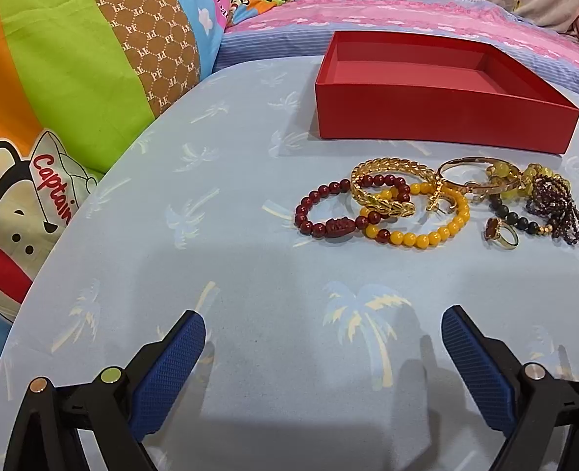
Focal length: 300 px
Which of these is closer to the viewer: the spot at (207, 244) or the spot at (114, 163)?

spot at (207, 244)

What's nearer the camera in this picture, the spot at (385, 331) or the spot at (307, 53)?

spot at (385, 331)

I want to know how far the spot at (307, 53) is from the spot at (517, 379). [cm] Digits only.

54.0

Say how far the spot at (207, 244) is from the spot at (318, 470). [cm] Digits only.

13.6

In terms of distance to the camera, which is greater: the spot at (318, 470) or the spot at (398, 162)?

spot at (398, 162)

